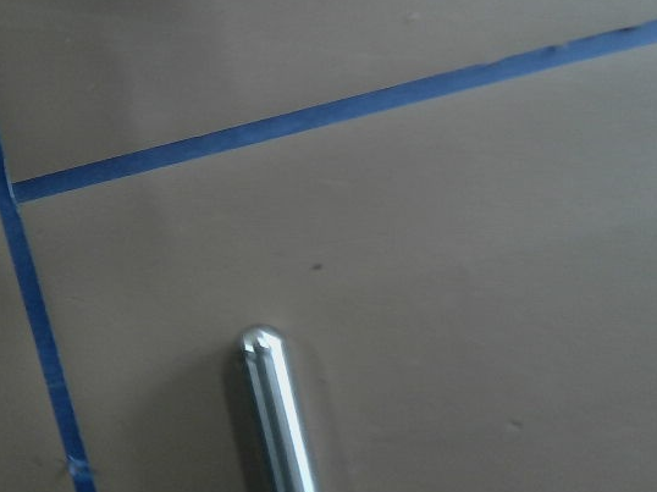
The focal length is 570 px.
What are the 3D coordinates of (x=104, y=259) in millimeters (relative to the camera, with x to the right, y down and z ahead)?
(-105, 6, 263)

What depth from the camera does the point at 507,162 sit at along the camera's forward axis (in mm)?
258

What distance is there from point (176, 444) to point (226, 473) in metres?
0.027

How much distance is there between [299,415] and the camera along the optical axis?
10.05 inches

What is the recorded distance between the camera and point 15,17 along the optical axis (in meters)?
0.257

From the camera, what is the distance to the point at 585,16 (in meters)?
0.253

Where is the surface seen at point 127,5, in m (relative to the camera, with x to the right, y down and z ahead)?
(-0.092, -0.110, 0.256)

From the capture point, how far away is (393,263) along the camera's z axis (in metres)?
0.261

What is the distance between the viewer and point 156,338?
0.868 feet

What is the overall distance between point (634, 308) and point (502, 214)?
7.3 centimetres

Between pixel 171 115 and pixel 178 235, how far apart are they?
5.5 cm

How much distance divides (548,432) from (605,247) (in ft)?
0.290

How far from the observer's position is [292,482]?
25.1cm

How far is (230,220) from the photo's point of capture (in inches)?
10.27

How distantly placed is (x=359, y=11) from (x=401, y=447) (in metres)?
0.200

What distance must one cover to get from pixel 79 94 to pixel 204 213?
0.080 meters

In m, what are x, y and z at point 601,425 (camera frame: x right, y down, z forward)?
(0.124, 0.082, 0.264)

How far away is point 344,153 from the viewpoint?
258 mm
